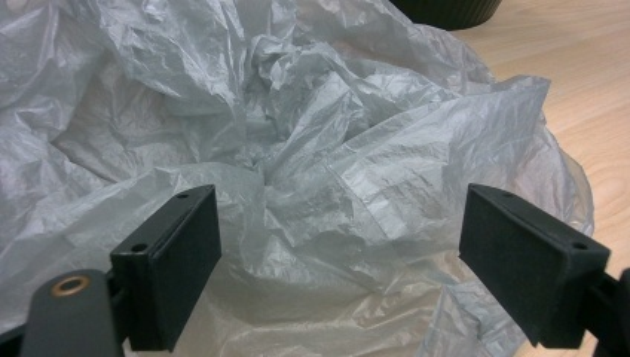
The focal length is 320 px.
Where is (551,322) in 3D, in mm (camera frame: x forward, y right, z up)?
(63, 47, -28)

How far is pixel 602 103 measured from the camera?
26.1 centimetres

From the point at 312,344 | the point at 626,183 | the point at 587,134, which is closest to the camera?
the point at 312,344

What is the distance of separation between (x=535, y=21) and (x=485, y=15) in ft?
0.243

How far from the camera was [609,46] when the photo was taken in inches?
12.76

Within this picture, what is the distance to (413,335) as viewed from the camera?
12.5 cm

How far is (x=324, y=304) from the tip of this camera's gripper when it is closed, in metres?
0.043

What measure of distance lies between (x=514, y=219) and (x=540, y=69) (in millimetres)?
282

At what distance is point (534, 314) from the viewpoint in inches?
2.66

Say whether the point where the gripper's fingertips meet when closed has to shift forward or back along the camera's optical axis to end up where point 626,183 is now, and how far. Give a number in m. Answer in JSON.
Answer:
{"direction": "forward", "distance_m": 0.094}

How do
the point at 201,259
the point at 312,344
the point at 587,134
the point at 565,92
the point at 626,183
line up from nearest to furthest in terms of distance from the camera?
the point at 201,259 → the point at 312,344 → the point at 626,183 → the point at 587,134 → the point at 565,92

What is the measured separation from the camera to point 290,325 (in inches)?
4.85

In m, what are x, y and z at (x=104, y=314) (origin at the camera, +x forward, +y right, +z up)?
(0.050, -0.033, -0.021)

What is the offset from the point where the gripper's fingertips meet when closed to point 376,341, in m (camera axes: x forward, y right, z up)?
(0.008, 0.014, -0.054)

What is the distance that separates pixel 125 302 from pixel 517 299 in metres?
0.082

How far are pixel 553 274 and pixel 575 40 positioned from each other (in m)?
0.375

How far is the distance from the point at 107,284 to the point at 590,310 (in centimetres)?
9.0

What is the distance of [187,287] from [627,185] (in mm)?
267

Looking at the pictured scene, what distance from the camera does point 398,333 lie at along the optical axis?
4.90 inches

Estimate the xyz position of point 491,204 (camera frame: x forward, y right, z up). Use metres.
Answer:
(0.080, 0.044, -0.006)

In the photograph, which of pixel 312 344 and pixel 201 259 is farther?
pixel 312 344

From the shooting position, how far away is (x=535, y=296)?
6.7 centimetres

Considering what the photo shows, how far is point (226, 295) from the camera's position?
120 mm

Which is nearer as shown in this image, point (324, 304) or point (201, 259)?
point (201, 259)

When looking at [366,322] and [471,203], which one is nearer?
[471,203]

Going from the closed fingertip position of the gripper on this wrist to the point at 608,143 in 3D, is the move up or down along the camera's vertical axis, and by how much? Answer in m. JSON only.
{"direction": "up", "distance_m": 0.033}

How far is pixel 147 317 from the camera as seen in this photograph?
0.204 ft
